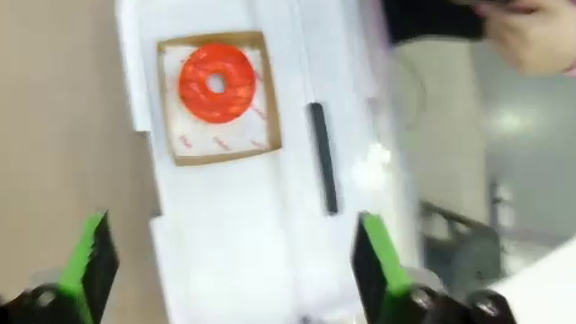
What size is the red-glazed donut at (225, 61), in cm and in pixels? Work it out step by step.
Physical size ≈ 8.9 cm
Opposite edges: (217, 44), (217, 123)
Size in the image = 123 - 44 = 79 px
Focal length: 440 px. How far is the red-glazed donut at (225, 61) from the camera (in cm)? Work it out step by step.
Depth = focal length * physical size / size in the image = 440 * 8.9 / 79 = 49.6 cm
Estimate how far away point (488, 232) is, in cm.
119.6
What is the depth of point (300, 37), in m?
0.549
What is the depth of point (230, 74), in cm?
49.3
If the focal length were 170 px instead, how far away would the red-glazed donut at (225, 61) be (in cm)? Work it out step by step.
Depth = focal length * physical size / size in the image = 170 * 8.9 / 79 = 19.2 cm
